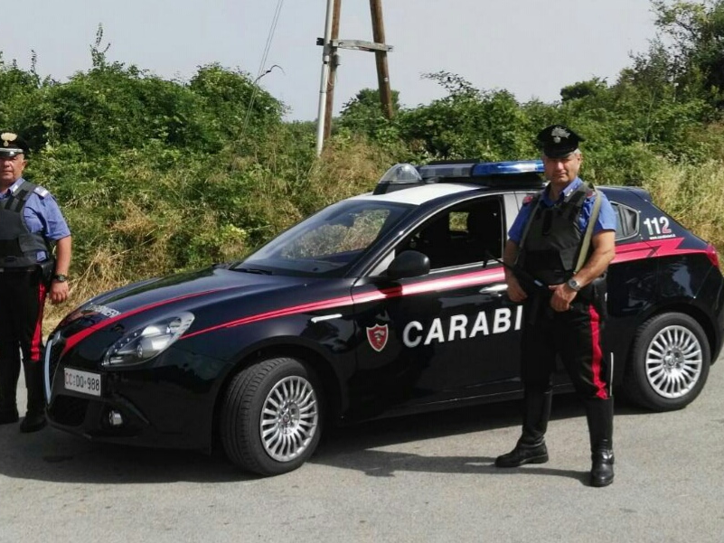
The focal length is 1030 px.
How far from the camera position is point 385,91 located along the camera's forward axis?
17234 millimetres

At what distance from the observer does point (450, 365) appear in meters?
5.74

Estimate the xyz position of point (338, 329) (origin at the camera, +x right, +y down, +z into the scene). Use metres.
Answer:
(-0.12, 0.30, 5.40)

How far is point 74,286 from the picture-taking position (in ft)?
35.2

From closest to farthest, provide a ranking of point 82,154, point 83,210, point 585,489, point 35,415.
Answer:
point 585,489
point 35,415
point 83,210
point 82,154

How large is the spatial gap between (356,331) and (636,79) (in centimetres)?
1976

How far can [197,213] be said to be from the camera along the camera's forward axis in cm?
1203

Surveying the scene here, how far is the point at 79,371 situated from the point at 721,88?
1965 centimetres

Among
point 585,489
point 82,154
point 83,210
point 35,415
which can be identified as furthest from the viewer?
point 82,154

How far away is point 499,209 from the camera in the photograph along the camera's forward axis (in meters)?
6.14

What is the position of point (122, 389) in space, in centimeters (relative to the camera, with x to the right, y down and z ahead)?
(-118, 58, 505)

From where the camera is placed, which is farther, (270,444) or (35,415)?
(35,415)

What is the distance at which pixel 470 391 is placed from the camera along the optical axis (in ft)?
19.2

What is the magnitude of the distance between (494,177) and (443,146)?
32.8ft

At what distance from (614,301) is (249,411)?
2.37m

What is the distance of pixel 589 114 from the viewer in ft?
61.3

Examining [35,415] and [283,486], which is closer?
[283,486]

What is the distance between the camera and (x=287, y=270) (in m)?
5.91

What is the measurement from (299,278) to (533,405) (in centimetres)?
144

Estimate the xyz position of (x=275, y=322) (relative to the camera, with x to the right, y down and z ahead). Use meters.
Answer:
(-0.44, 0.26, 5.21)

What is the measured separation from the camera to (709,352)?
6599 millimetres

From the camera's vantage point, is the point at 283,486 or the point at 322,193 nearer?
the point at 283,486

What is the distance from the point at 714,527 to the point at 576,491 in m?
0.73
